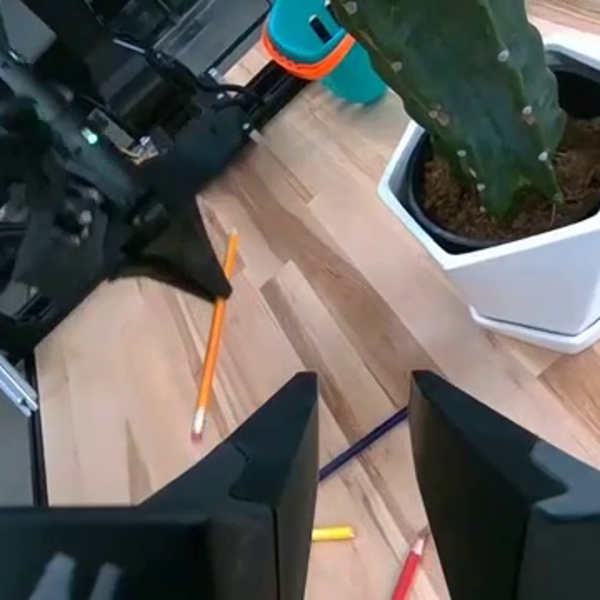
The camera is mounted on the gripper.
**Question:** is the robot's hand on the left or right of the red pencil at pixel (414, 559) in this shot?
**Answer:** left

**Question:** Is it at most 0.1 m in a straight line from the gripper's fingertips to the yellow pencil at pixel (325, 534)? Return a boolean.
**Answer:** false

